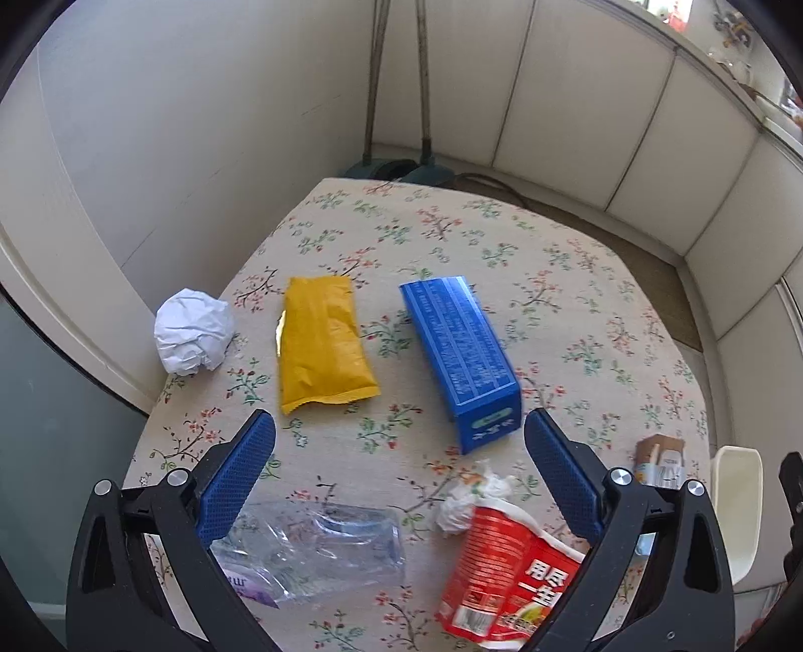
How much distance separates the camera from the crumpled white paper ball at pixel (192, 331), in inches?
7.7 inches

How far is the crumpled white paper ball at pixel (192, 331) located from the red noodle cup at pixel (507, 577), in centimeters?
26.5 centimeters

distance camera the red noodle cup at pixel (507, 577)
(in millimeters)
122 millimeters

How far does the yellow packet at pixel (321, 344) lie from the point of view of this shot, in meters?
0.236 meters

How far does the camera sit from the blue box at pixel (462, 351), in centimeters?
22.0 centimeters

